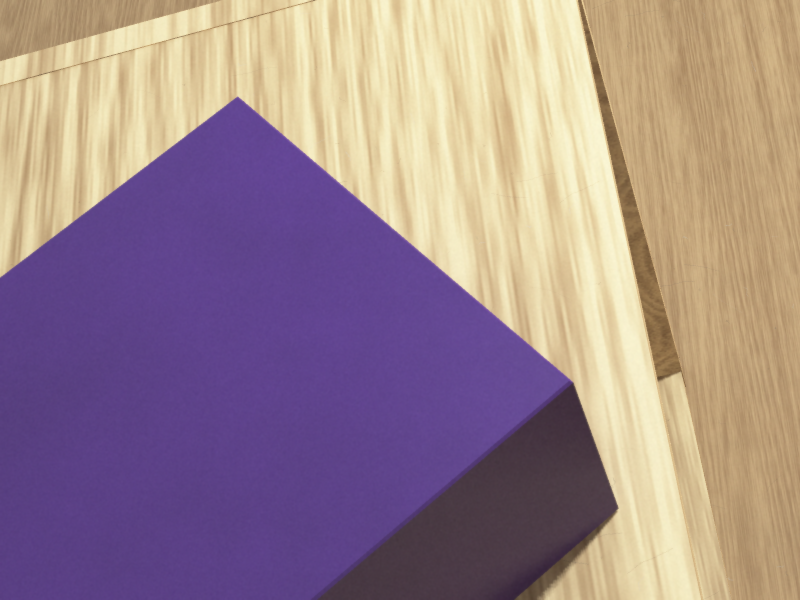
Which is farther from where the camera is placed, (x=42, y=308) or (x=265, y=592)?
(x=42, y=308)

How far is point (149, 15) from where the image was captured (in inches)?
49.44

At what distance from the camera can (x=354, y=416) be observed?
487 millimetres

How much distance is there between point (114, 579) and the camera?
477mm

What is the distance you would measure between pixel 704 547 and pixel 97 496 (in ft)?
1.456

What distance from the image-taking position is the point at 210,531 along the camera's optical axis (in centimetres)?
47.8

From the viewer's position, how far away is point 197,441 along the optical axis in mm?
497

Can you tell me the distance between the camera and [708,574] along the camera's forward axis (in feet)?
2.805

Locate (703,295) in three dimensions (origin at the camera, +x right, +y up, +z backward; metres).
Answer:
(0.170, 0.003, -0.974)

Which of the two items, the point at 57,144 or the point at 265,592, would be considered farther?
the point at 57,144

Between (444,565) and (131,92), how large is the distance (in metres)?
0.297

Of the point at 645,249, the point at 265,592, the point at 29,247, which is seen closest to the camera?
the point at 265,592

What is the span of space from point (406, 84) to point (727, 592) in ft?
1.082

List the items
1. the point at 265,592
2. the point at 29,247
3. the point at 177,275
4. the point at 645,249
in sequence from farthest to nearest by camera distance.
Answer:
the point at 645,249 > the point at 29,247 > the point at 177,275 > the point at 265,592

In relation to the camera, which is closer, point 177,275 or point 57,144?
point 177,275

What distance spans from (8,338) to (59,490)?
0.064 metres

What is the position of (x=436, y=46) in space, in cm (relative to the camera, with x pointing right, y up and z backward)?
(1.4, 9.8, -67.1)

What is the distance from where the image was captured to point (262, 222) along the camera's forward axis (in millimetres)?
542

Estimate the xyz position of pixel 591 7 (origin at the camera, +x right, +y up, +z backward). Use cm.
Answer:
(12.5, 19.1, -113.5)

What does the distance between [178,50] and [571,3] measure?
0.538ft

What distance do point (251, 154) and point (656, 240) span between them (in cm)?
48.7

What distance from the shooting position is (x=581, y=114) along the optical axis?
2.064 feet

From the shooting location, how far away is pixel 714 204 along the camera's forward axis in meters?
1.010
